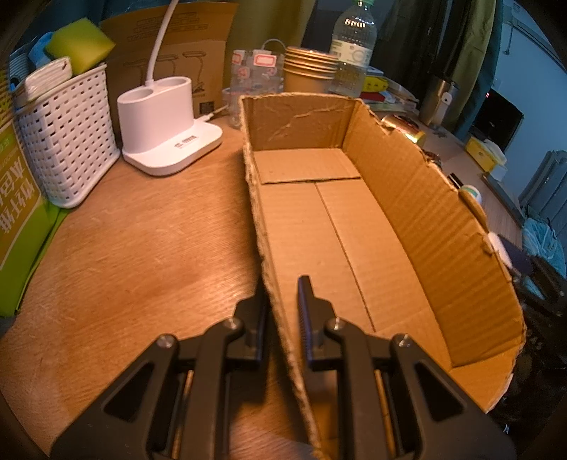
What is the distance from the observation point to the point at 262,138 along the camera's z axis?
8.18 inches

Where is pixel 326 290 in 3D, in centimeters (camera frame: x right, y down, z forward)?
(3.0, 3.9, 13.4)

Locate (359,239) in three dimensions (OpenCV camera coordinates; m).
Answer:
(0.061, 0.008, 0.162)

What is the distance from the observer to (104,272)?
0.373 ft

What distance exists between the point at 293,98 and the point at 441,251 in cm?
18.3

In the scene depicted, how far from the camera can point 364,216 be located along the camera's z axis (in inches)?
6.98

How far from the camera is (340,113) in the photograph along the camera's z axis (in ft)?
0.658

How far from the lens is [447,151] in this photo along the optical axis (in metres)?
0.361

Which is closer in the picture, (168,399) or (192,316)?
(168,399)

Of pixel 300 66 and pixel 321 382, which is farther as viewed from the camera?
pixel 300 66

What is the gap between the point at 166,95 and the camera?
0.534ft

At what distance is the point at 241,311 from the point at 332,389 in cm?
7.1

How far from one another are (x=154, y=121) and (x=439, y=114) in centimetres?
61.0

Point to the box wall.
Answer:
[283,335]

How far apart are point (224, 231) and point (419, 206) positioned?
0.485 ft

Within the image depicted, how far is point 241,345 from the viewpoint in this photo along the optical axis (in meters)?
0.070

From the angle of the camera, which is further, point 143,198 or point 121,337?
point 143,198

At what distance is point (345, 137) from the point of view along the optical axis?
0.224 meters
